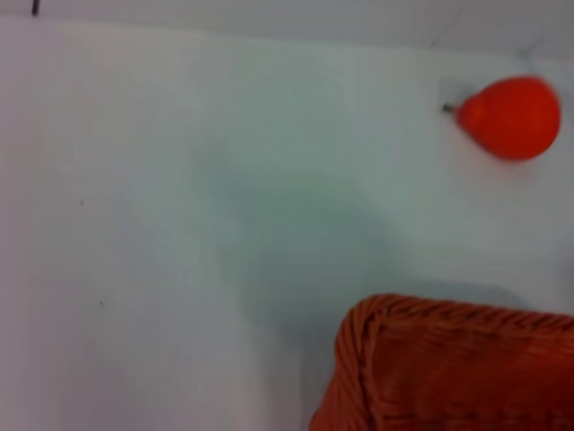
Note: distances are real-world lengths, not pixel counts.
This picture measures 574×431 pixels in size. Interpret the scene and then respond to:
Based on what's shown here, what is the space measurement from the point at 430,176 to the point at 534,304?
121 millimetres

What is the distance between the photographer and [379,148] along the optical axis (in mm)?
428

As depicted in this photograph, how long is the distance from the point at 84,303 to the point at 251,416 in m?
0.108

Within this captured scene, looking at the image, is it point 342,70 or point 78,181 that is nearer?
point 78,181

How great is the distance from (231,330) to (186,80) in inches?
7.28

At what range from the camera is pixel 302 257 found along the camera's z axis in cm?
35.6

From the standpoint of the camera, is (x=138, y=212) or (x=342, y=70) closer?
(x=138, y=212)

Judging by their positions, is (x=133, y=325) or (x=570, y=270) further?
(x=570, y=270)

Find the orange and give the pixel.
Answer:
(512,118)

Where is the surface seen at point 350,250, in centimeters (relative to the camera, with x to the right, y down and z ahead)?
(4.7, 2.3, 37.3)

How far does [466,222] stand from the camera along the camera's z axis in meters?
0.416

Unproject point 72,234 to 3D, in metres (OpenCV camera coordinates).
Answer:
(-0.118, 0.010, 0.310)

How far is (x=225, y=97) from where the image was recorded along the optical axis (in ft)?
1.308

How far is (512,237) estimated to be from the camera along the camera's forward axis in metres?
0.423

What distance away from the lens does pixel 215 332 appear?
1.019ft

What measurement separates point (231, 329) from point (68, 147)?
0.146 m

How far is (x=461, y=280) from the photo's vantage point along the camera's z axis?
0.389 metres

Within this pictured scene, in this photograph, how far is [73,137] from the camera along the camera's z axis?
0.334 metres
